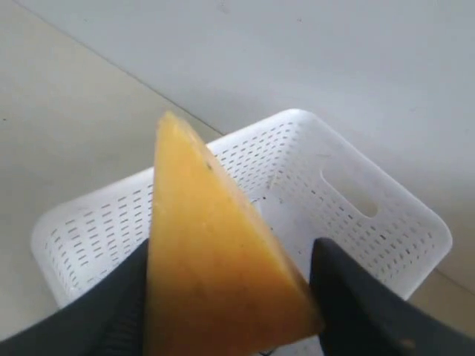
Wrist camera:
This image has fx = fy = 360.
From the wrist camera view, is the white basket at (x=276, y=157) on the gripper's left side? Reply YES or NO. NO
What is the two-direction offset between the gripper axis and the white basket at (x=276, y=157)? Right by 4cm, down by 3cm
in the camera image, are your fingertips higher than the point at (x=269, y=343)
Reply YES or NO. YES
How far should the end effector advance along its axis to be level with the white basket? About 19cm
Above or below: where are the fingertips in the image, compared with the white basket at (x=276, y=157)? Below
